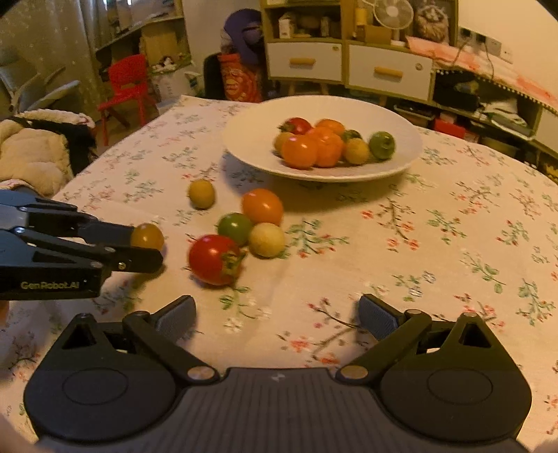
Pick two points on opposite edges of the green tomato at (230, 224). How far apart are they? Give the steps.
Actual size ≈ 2.6 cm
Edges: (220, 218), (249, 235)
Size in the image = √((249 − 220)² + (235 − 218)²) = 34 px
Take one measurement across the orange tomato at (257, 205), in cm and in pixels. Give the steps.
Actual size ≈ 3.3 cm
Edges: (241, 205), (283, 207)
Size in the image = √((283 − 241)² + (207 − 205)²) = 42 px
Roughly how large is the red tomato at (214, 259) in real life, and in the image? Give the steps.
Actual size ≈ 3.3 cm
Edges: (208, 283), (222, 235)
Size in the image = √((222 − 208)² + (283 − 235)²) = 50 px
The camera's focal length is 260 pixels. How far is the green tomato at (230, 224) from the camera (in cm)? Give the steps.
Distance from the camera = focal length × actual size ÷ size in the image = 260 × 2.6 ÷ 34 = 19.9 cm
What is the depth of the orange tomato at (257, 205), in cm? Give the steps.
Distance from the camera = focal length × actual size ÷ size in the image = 260 × 3.3 ÷ 42 = 20.4 cm
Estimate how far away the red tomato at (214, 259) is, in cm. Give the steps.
Distance from the camera = focal length × actual size ÷ size in the image = 260 × 3.3 ÷ 50 = 17.2 cm
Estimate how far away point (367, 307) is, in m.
0.123
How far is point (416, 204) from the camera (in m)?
0.214
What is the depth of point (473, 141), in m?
0.853
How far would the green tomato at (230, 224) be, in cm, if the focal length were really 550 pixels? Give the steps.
Distance from the camera = focal length × actual size ÷ size in the image = 550 × 2.6 ÷ 34 = 42.1 cm
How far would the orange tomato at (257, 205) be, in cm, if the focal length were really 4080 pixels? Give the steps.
Distance from the camera = focal length × actual size ÷ size in the image = 4080 × 3.3 ÷ 42 = 320.6 cm
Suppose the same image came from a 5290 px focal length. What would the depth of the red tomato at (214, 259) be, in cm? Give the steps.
Distance from the camera = focal length × actual size ÷ size in the image = 5290 × 3.3 ÷ 50 = 349.1 cm
